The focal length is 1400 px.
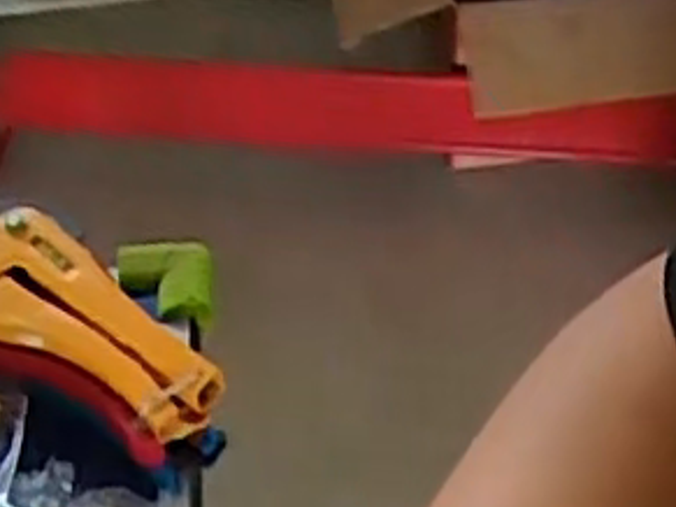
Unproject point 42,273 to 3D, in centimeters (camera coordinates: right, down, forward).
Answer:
(-16.0, 1.1, 76.0)

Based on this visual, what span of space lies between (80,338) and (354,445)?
1055 mm

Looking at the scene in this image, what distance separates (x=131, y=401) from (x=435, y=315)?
1.081m

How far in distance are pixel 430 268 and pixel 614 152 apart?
284mm

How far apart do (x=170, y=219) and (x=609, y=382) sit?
142.9cm

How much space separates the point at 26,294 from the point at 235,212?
97.7 cm

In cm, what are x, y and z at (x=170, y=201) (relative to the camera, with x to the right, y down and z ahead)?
(-20.7, -6.4, 173.5)

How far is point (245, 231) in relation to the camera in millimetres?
1703

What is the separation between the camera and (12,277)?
0.760 m

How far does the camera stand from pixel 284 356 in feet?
5.610

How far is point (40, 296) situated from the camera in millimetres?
757

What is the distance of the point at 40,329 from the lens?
0.745 metres

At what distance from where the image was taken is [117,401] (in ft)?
2.414

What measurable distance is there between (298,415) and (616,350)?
139.4 cm

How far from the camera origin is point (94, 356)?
2.413 feet

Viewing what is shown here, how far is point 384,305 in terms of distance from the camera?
68.20 inches

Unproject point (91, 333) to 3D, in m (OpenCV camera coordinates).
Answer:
(-0.129, 0.042, 0.735)

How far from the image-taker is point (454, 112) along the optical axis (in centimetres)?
175.3
